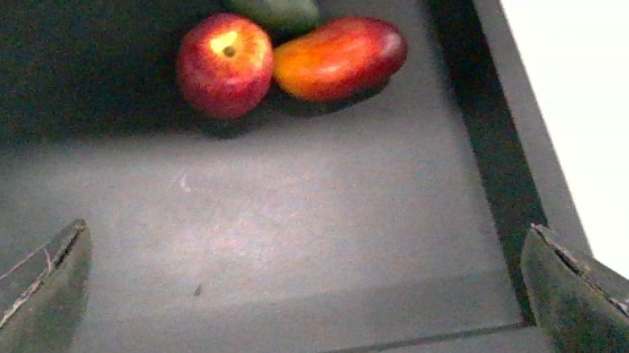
Operator: Imagine a barrier running down the left edge of the frame. Which would be nearer to it sideways, the apple at (224, 65) or the red-orange oval fruit at (352, 53)?
Robot: the apple
Operator: In a frame centered on the red-orange oval fruit at (352, 53) with image x pointing right, is the x coordinate of the apple at (224, 65) positive or negative?
Robot: negative
